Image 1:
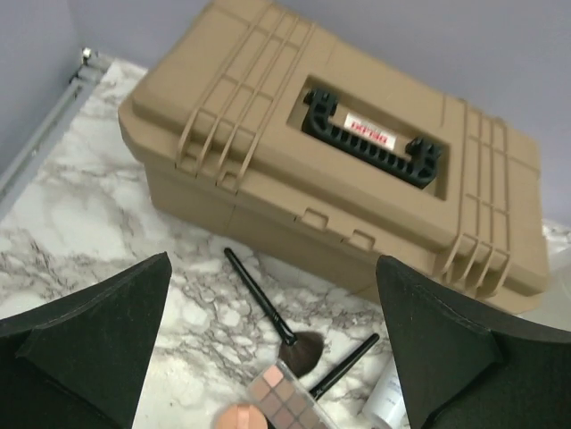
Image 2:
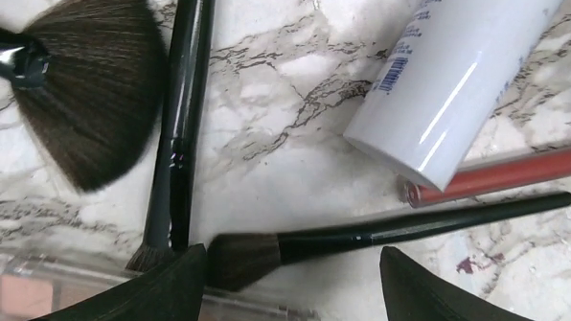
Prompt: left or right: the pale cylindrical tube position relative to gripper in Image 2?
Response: Right

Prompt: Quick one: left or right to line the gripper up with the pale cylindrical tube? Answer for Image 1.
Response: Right

